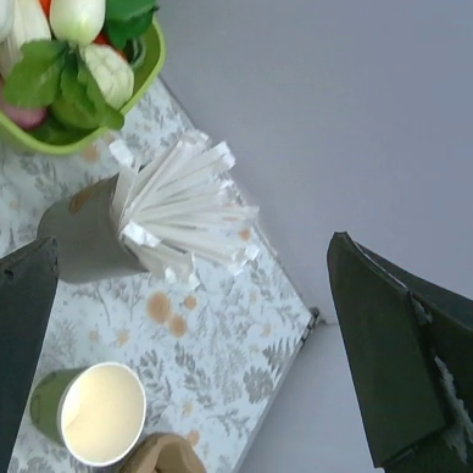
Prompt: So, is the green cup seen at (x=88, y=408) currently left of my fingers?
Options: Yes | No
Response: Yes

Prompt: Right or left: which way would the grey straw holder seen at (x=93, y=254) need to move to be horizontally centred in the frame?
Options: right | left
Response: right

Prompt: Moving forward 100 mm, would the gripper's fingertips go farther than the green cup?
Options: Yes | No
Response: Yes

